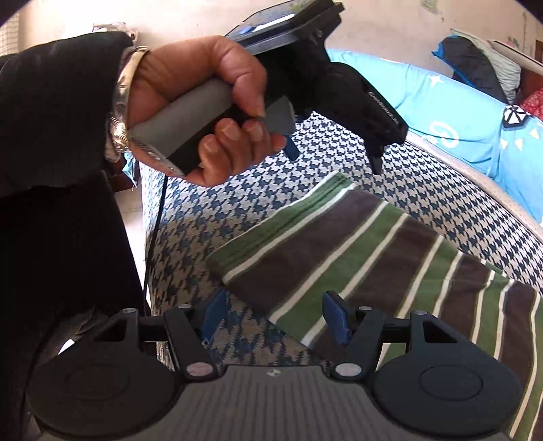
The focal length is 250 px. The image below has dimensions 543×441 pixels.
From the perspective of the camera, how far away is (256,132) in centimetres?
14.7

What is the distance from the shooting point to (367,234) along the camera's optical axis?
0.25 metres

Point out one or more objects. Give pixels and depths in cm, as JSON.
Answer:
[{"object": "garment", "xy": [373, 251], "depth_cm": 22.9}]

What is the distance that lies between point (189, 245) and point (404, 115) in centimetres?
55.7

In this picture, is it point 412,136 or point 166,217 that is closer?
point 166,217

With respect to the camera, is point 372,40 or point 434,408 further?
point 372,40

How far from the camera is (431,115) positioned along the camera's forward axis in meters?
0.43

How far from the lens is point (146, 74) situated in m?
0.11

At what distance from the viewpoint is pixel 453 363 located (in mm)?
48

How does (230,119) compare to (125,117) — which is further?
(230,119)

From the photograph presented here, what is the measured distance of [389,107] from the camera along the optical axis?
6.52 inches

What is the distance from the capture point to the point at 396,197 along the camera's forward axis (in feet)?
1.02

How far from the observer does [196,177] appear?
0.15 meters

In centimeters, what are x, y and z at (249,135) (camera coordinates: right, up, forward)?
(-1.4, 6.2, 14.6)

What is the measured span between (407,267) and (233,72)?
0.700ft

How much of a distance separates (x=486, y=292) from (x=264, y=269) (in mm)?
220

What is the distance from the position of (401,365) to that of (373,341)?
0.050 ft

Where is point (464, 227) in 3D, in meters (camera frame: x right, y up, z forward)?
(0.251, 0.011, 0.263)
